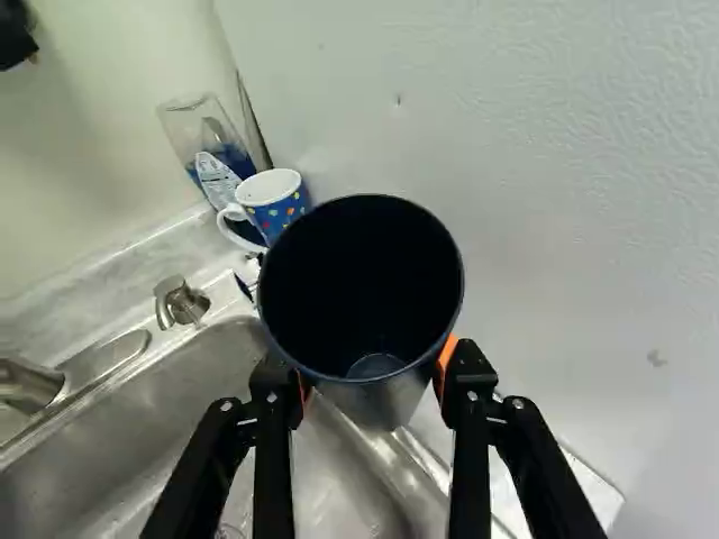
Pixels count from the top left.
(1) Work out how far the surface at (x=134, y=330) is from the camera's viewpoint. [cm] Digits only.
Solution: 40
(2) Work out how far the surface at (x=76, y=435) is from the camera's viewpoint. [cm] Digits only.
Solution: 33
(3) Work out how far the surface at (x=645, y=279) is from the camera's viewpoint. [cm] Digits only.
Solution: 13
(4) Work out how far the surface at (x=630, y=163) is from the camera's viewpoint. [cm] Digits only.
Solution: 12
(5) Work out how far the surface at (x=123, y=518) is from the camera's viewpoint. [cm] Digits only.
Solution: 40
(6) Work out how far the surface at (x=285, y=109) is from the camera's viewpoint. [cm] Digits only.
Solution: 31
